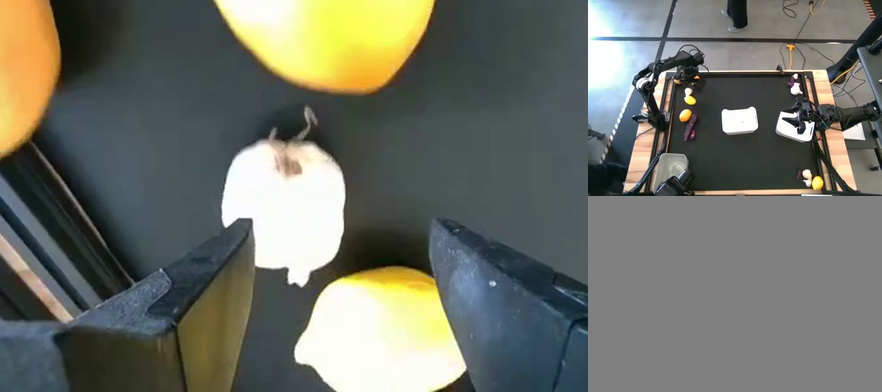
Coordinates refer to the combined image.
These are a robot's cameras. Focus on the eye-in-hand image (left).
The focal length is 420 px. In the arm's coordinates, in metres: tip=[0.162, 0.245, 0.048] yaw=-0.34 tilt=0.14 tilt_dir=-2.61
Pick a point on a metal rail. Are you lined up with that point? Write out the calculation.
Metal rail: at (5, 223)
Going straight down, the gripper lands at: (346, 171)
Offset right in the picture ≈ -0.128 m
Offset up in the picture ≈ -0.025 m
Picture right, in the arm's axes = (cos(yaw), sin(yaw)) = (cos(-0.34), sin(-0.34)) = (0.943, -0.333)
Picture up, in the arm's axes = (-sin(yaw), cos(yaw)) = (0.333, 0.943)
Move = offset right · picture right + offset up · picture up = -0.128 · (0.943, -0.333) + (-0.025) · (0.333, 0.943) = (-0.129, 0.019) m
New position = tip + move = (0.162, 0.245) + (-0.129, 0.019) = (0.033, 0.264) m
Distance to move = √((-0.129)² + 0.019²) = 0.130 m
Lined up (within 0.02 m)? 0.130 ≥ 0.02, so no
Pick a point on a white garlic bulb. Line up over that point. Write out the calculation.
White garlic bulb: at (283, 200)
Going straight down, the gripper lands at: (346, 171)
Offset right in the picture ≈ -0.020 m
Offset up in the picture ≈ -0.004 m
Picture right, in the arm's axes = (cos(yaw), sin(yaw)) = (cos(-0.34), sin(-0.34)) = (0.943, -0.333)
Picture up, in the arm's axes = (-sin(yaw), cos(yaw)) = (0.333, 0.943)
Move = offset right · picture right + offset up · picture up = -0.020 · (0.943, -0.333) + (-0.004) · (0.333, 0.943) = (-0.020, 0.003) m
New position = tip + move = (0.162, 0.245) + (-0.020, 0.003) = (0.142, 0.248) m
Distance to move = √((-0.020)² + 0.003²) = 0.02022 m
Lined up already (within 0.02 m)? 0.02022 ≥ 0.02, so no
